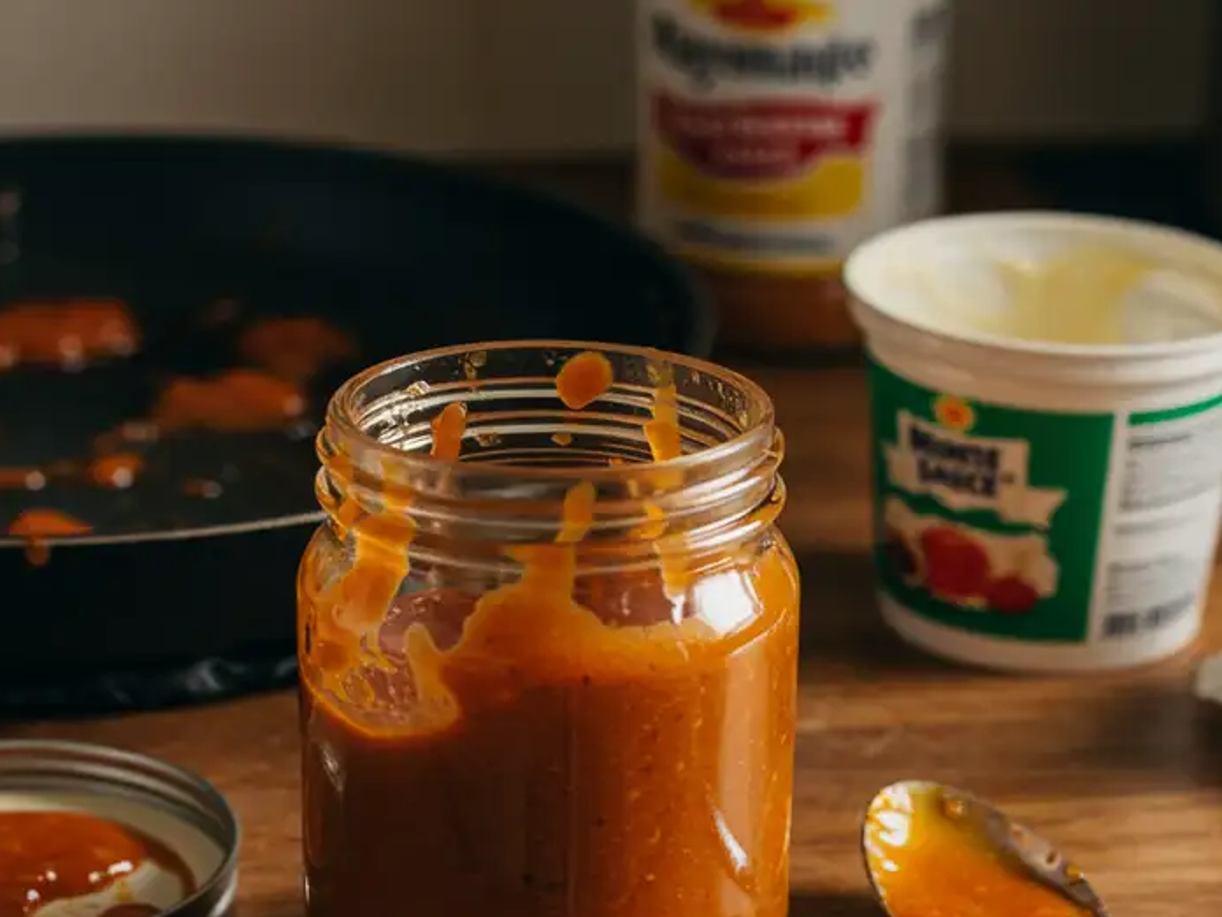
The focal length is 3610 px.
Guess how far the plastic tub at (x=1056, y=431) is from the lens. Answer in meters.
0.696 meters.

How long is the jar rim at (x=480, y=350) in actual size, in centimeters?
7.0 centimeters.

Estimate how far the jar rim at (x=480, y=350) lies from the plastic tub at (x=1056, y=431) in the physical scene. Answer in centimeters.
15.0 centimeters.

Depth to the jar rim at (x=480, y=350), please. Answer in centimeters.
59.3 centimeters.

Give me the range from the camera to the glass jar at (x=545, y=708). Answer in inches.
21.5 inches.

